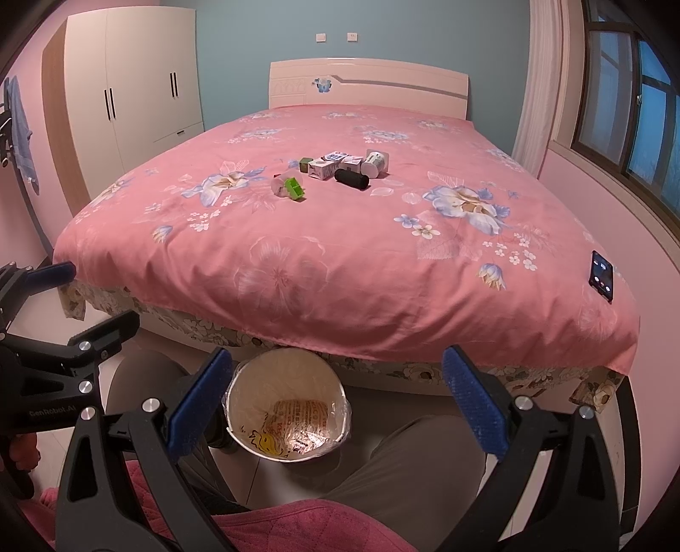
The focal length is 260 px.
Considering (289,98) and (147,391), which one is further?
(289,98)

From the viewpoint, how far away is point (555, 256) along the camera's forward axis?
15.51 inches

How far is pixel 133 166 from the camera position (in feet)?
5.12

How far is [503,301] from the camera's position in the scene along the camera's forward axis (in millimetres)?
341

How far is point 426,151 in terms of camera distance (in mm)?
849

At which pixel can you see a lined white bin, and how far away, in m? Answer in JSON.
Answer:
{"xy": [289, 410], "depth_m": 0.690}

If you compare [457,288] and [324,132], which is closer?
[457,288]

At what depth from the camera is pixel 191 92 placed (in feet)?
6.24

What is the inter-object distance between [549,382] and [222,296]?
73.6 centimetres

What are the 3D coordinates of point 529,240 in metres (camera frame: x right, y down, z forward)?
(0.405, -0.080, 0.435)

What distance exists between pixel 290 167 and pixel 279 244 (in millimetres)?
361

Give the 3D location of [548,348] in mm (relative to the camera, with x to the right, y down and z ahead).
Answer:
(376, 125, 338)

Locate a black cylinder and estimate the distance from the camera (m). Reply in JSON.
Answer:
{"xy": [352, 179], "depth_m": 0.565}

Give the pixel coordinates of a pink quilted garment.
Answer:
(276,527)

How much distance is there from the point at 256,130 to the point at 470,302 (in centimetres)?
137.5

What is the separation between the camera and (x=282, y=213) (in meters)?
0.46

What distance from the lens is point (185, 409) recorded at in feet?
0.23

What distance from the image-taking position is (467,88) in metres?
1.59

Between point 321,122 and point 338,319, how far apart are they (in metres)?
1.31

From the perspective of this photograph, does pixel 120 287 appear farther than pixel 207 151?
No

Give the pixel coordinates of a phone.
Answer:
(600,275)
